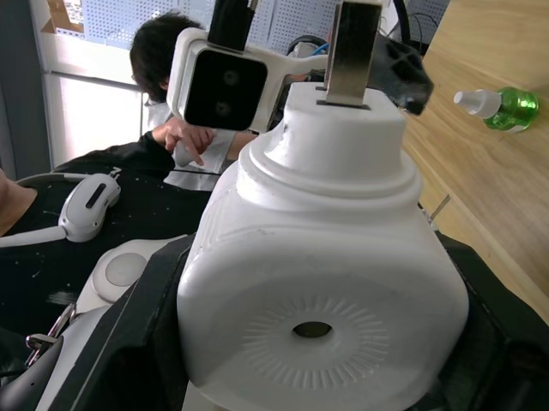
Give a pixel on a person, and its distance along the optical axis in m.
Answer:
(171, 128), 0.786 m

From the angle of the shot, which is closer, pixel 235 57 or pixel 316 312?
pixel 316 312

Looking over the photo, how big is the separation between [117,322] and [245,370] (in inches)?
1.17

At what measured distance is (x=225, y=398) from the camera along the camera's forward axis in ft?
0.249

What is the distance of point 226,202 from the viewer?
0.071 metres

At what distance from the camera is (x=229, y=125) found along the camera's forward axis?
197 mm

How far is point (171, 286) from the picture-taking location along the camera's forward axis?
0.070 m

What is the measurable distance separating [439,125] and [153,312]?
21.31 inches

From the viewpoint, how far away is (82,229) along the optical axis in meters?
0.633

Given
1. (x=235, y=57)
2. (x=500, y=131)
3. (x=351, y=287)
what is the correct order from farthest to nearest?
(x=500, y=131) > (x=235, y=57) > (x=351, y=287)

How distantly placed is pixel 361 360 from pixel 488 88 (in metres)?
0.467

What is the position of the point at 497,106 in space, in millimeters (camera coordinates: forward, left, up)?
(346, -235, 102)

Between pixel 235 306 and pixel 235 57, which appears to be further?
pixel 235 57

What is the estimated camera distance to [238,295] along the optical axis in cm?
6.1

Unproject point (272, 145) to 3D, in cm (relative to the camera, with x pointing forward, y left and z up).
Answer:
(6.7, 0.0, 1.2)

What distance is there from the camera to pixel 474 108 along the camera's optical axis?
1.161 ft

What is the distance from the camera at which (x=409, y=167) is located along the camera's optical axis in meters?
0.067

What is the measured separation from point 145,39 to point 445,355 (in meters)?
1.057
